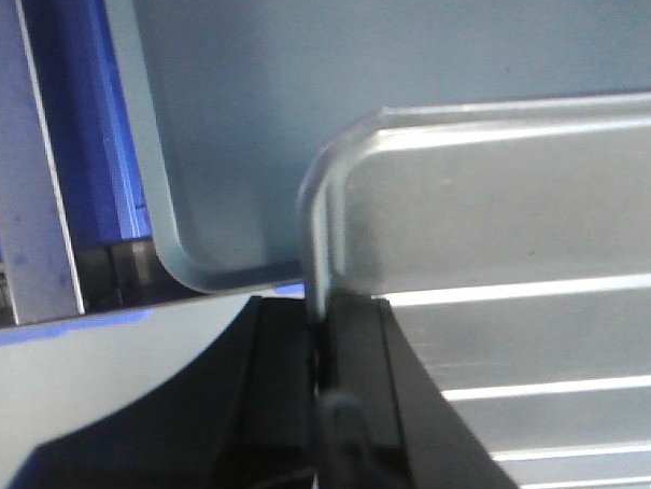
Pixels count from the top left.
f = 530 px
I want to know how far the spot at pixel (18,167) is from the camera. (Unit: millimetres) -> 245 millimetres
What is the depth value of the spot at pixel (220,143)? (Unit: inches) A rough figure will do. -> 11 inches
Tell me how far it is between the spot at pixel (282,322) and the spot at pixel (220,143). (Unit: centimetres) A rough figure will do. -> 18 centimetres
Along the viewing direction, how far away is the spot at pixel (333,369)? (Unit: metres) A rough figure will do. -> 0.09 metres
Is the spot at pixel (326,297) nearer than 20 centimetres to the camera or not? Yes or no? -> yes
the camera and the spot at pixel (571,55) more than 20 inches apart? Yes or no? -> no
